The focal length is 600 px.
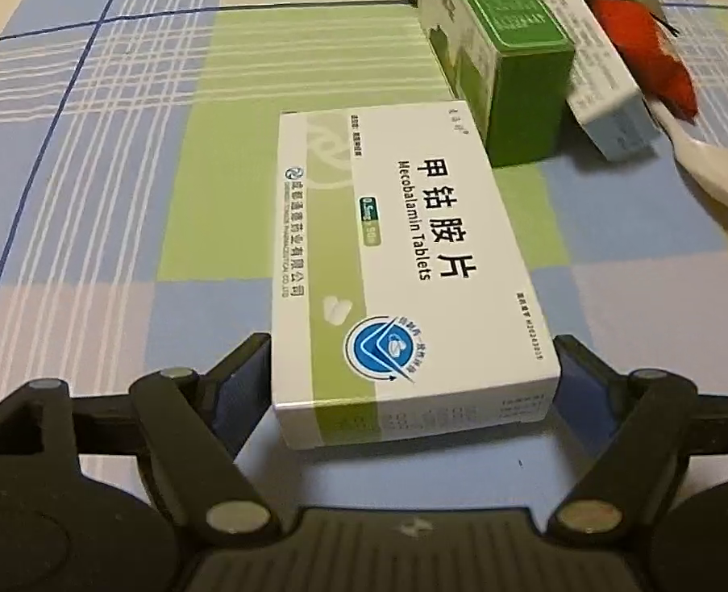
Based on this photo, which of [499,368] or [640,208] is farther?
[640,208]

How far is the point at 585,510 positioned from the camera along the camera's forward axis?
6.4 centimetres

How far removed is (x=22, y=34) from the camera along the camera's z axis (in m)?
0.297

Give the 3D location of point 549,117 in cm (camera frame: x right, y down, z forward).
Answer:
(6.9, -6.6, 21.0)

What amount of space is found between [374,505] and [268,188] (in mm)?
126

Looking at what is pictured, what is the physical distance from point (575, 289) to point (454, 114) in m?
0.074

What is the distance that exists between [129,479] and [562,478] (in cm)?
12.9

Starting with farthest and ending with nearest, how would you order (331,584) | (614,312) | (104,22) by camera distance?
(104,22)
(614,312)
(331,584)

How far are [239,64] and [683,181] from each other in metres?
0.211

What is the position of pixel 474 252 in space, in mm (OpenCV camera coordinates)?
(30, -12, 161)

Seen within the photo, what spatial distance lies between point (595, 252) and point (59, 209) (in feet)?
0.704

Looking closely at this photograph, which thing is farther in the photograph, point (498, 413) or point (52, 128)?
point (52, 128)

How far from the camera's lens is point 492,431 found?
17.8 cm

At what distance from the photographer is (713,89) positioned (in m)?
0.252

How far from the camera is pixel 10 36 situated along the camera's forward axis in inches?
11.70

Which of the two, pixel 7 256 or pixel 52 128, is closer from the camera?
pixel 7 256

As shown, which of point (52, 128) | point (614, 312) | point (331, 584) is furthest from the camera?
point (52, 128)

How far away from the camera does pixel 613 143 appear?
21.5 cm

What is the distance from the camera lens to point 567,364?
0.439ft

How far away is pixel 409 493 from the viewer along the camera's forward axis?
17.0 cm

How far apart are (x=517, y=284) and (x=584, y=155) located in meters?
0.106

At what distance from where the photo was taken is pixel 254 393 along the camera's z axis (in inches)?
5.25

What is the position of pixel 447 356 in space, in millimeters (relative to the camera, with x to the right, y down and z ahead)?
(20, 15, 143)
